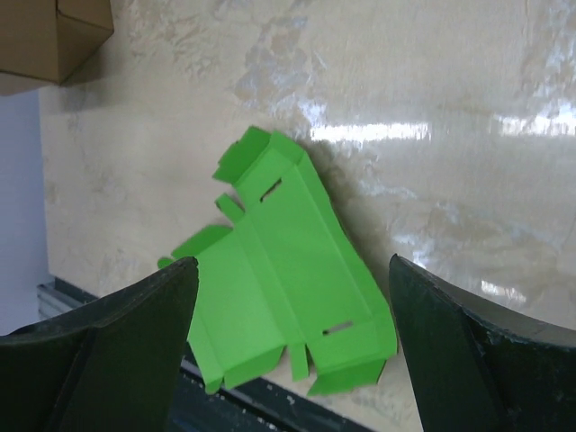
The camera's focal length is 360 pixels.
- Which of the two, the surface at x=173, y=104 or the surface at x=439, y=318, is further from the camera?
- The surface at x=173, y=104.
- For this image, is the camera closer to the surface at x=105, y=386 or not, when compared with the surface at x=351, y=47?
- Yes.
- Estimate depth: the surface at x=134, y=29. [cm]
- About 41.0 cm.
